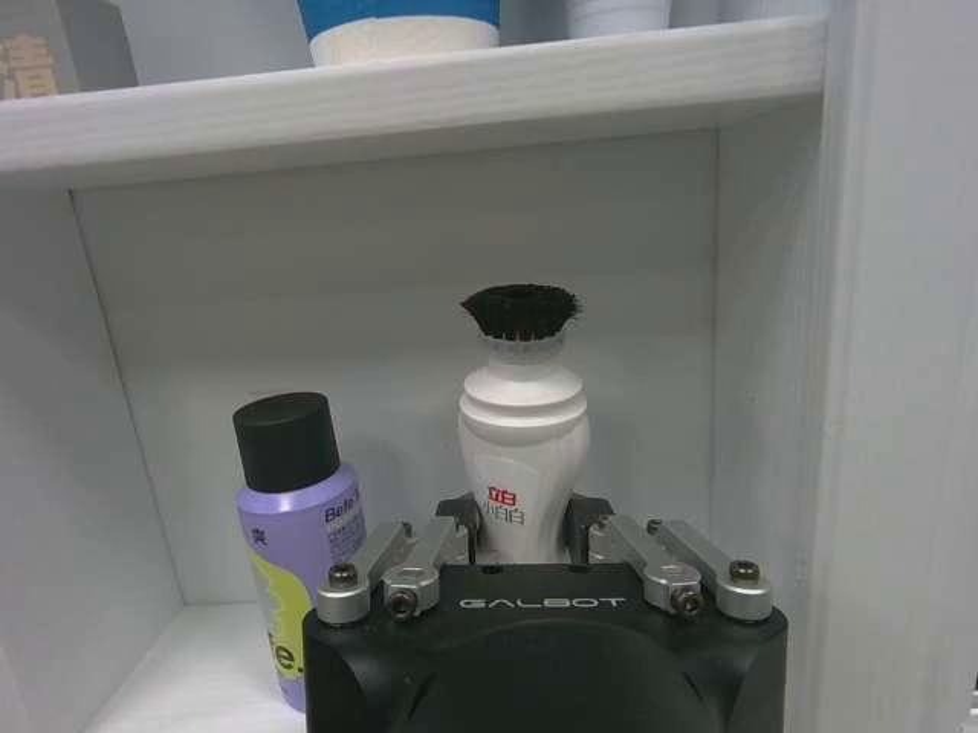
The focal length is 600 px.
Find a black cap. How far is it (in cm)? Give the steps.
Position in the image: (286, 442)
Edge pixels: (241, 452), (333, 432)
Span in the image = √((333 - 241)² + (452 - 432)²) = 94 px
Actual span ≈ 3.1 cm
Distance = focal length · actual span / span in the image = 600 · 3.1 / 94 = 19.8 cm
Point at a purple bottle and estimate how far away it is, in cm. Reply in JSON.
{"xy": [300, 512], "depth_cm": 20.3}
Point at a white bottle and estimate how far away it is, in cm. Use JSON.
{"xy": [524, 434], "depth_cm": 17.9}
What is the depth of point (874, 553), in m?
0.148
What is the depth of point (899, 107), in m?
0.125
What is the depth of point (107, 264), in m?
0.239
